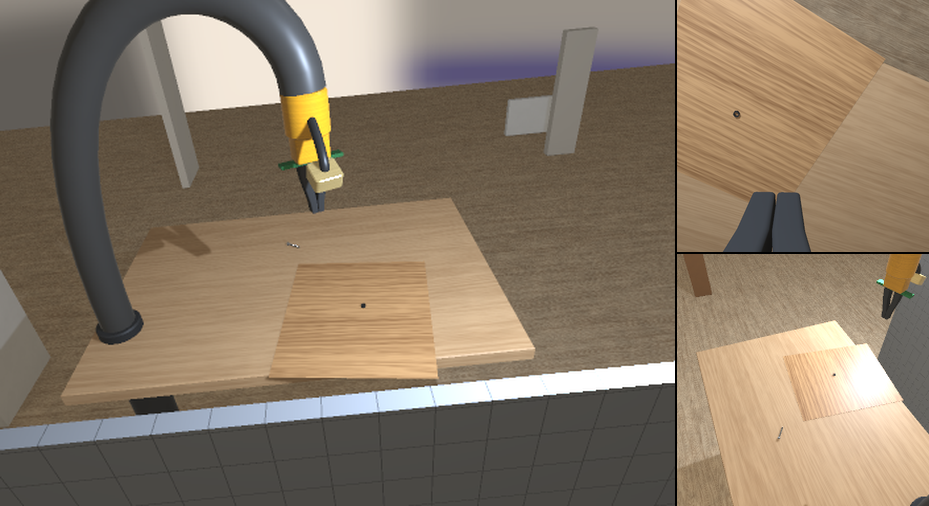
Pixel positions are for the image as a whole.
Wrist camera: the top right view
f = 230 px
The sideways correction needed to align the end effector with the nut is 10 centimeters to the left.
The gripper's remaining advance to be level with the nut is 27 centimeters.
